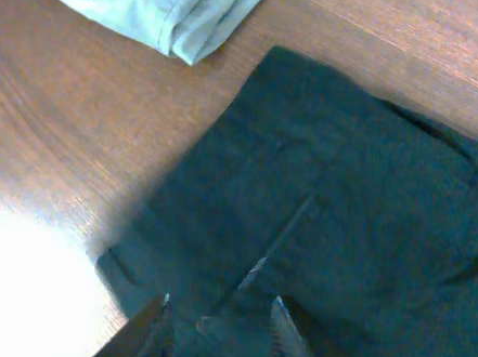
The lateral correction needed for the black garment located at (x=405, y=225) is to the right.
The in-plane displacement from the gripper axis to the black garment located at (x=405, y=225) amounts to 13.7 centimetres right and 6.7 centimetres down.
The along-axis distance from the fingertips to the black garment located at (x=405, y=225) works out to 15.5 centimetres.
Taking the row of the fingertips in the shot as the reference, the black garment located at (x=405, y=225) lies above it.
